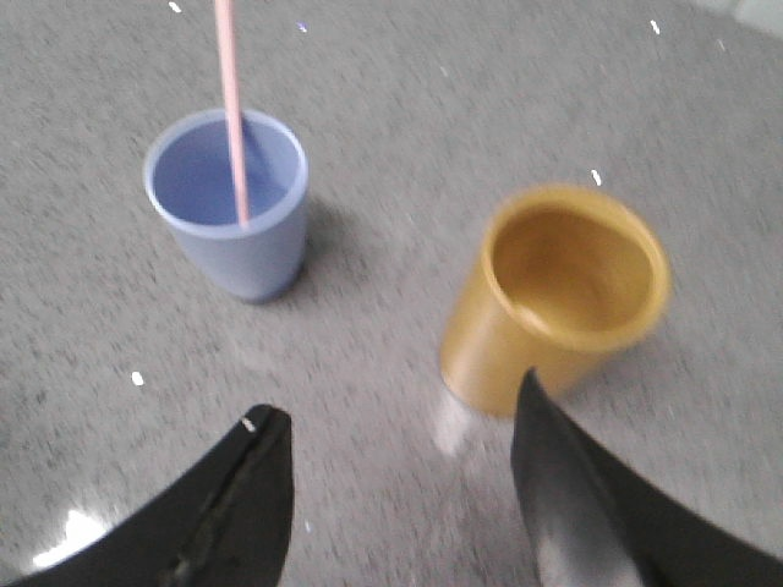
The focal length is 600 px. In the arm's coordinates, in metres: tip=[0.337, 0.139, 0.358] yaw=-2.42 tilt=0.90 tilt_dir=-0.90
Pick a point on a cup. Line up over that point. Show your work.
Cup: at (253, 259)
Spot straight below the gripper: (377, 569)
Gap right in the image ≈ -0.066 m
Gap up in the image ≈ 0.140 m
Image right, in the arm's axes = (cos(yaw), sin(yaw)) = (cos(-2.42), sin(-2.42)) = (-0.751, -0.661)
Image up, in the arm's axes = (-sin(yaw), cos(yaw)) = (0.661, -0.751)
Move = gap right · image right + gap up · image up = -0.066 · (-0.751, -0.661) + 0.140 · (0.661, -0.751) = (0.142, -0.062) m
Goal = tip + move = (0.337, 0.139) + (0.142, -0.062) = (0.479, 0.077) m
Length of the move = √(0.142² + (-0.062)²) = 0.155 m
Lined up before moving (within 0.02 m)? 0.155 ≥ 0.02, so no
